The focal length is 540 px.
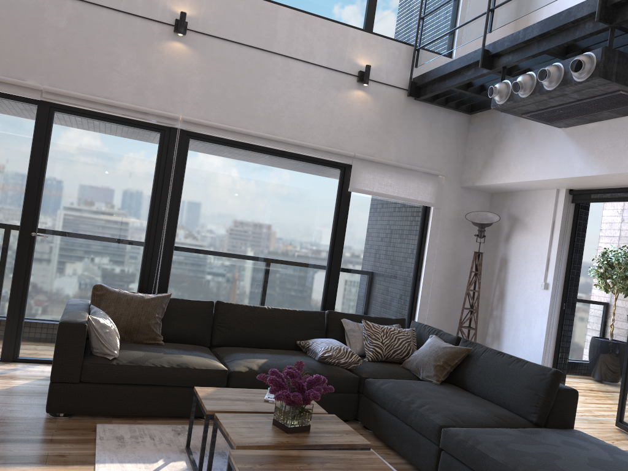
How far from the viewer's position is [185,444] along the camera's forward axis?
10.1ft

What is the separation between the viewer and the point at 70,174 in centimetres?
435

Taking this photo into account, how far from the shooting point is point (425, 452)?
310 centimetres

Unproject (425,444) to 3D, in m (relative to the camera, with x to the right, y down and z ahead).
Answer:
(0.64, 1.14, 3.11)

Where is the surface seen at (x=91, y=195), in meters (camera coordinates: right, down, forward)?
(-1.81, -0.39, 4.42)

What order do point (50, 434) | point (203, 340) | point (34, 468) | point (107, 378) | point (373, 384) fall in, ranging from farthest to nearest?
point (203, 340) → point (373, 384) → point (107, 378) → point (50, 434) → point (34, 468)

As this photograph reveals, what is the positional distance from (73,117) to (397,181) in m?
2.93

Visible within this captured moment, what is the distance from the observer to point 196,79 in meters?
4.59

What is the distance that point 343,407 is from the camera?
385 centimetres

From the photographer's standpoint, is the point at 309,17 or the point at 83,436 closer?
the point at 83,436

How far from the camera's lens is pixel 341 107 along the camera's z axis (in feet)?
16.7

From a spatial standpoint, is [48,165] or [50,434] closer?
[50,434]

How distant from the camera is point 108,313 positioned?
377cm

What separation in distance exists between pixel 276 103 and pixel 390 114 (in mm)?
1155

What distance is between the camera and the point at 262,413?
9.06 ft

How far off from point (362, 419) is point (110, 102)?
310 centimetres

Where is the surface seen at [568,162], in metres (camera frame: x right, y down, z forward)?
(2.02, -0.64, 4.32)

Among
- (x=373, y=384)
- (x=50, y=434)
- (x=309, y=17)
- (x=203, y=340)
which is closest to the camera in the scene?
(x=50, y=434)

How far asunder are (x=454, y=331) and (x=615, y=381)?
310 cm

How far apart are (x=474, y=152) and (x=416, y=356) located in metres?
2.34

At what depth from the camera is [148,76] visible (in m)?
4.45

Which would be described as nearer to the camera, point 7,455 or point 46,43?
point 7,455

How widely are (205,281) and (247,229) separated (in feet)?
1.94
